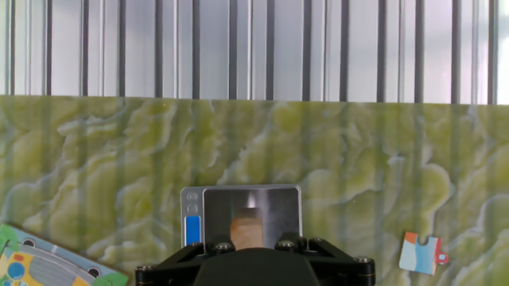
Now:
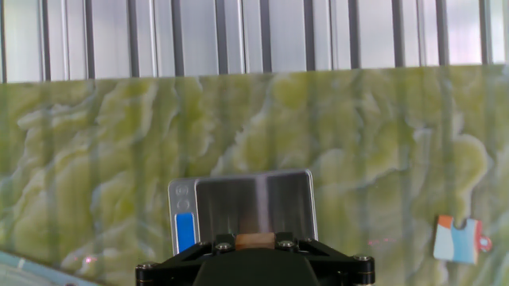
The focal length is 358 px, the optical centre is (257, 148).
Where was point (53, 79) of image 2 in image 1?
[90, 95]
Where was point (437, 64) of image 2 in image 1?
[412, 102]
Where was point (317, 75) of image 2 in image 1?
[311, 105]
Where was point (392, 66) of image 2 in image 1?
[374, 101]
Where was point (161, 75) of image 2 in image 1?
[180, 97]
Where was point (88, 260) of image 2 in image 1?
[110, 249]
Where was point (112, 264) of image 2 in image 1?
[129, 255]
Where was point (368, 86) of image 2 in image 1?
[353, 117]
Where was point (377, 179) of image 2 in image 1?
[356, 196]
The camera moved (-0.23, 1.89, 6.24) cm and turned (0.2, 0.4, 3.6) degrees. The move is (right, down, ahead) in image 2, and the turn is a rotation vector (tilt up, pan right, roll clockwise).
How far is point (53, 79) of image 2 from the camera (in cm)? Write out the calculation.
Match in image 1: (90, 95)
Lens distortion: small
Corrected for the turn = (90, 95) rotated by (-0.2, -0.4, -3.6) degrees = (84, 107)
Parallax in x = 84 - 53 = 31 px
Pixels from centre = 84 - 257 = -173 px
Depth = (focal length * move right - pixels from centre * move ahead) / parallax = (358 * (-0.23) - (-173) * 6.24) / 31 = (-82.34 - (-1079.52)) / 31 = 997.18 / 31 = 32.2 cm
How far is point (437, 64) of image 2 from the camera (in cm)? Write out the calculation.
Match in image 1: (412, 102)
Lens distortion: small
Corrected for the turn = (412, 102) rotated by (-0.2, -0.4, -3.6) degrees = (406, 94)
Parallax in x = 406 - 437 = -31 px
Pixels from centre = 406 - 257 = 149 px
Depth = (focal length * move right - pixels from centre * move ahead) / parallax = (358 * (-0.23) - 149 * 6.24) / (-31) = (-82.34 - 929.76) / (-31) = -1012.1 / (-31) = 32.6 cm
